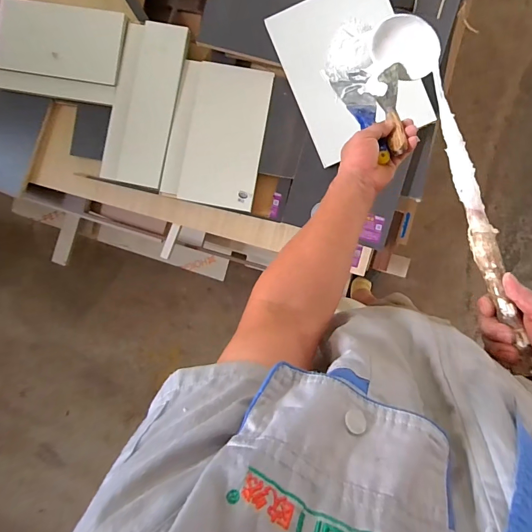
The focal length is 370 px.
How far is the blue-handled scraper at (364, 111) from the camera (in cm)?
59.7
